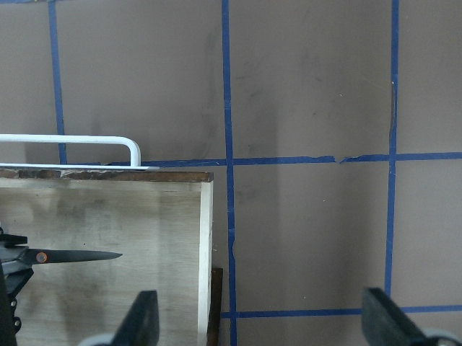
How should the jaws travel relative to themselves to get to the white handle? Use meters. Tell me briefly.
Travel 0.208 m left, 0.077 m up and 0.182 m forward.
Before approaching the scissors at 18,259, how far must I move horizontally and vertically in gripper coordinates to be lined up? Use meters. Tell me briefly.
The gripper should go 0.222 m left and 0.041 m down.
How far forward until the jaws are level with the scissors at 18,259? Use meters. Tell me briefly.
0.163 m more.
